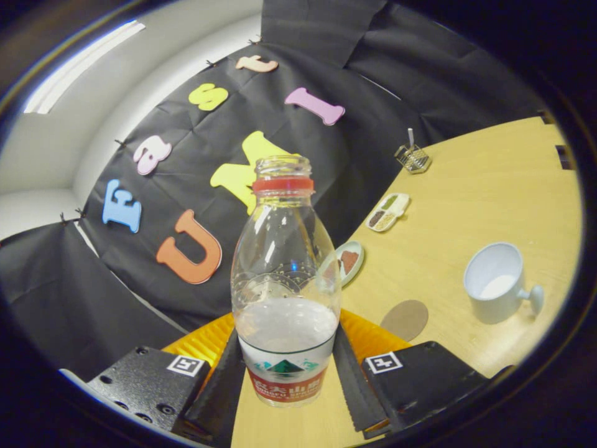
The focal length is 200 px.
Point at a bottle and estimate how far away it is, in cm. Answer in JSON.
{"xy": [285, 266], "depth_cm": 9.1}
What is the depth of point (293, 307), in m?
0.091
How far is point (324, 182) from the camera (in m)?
0.774
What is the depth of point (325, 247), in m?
0.100
